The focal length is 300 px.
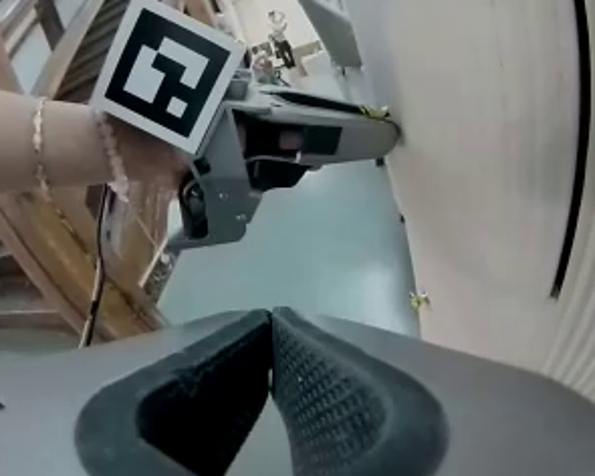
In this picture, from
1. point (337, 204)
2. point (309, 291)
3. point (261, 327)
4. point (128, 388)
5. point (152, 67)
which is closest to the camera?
point (128, 388)

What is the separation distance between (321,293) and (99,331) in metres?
0.613

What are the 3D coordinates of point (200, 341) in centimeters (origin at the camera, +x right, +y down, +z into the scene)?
(-2.6, 3.0, 8.4)

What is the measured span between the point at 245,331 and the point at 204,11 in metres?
2.531

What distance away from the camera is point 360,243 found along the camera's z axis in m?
1.021

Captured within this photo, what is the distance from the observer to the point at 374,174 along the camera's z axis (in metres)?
1.298

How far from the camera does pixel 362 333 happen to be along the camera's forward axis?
93mm

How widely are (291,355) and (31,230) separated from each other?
692 mm

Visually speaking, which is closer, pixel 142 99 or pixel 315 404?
pixel 315 404

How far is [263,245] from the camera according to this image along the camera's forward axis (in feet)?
3.925

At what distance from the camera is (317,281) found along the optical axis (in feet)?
3.152

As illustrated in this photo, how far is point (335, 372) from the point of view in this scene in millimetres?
77

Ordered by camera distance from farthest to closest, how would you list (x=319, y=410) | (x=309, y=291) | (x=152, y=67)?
(x=309, y=291), (x=152, y=67), (x=319, y=410)

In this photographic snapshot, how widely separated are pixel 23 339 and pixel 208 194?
5.074 ft

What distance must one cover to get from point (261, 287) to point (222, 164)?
2.908 feet

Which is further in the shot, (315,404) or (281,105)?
(281,105)

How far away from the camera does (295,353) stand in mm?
93

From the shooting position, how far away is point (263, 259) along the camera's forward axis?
1.129 meters

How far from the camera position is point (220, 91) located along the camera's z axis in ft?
0.463

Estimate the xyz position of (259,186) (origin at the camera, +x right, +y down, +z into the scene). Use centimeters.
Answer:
(-2.5, -3.3, 19.9)

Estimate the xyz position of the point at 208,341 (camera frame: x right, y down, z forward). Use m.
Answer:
(-0.024, 0.030, 0.085)

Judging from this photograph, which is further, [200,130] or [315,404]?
[200,130]

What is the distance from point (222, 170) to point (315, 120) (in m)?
0.065
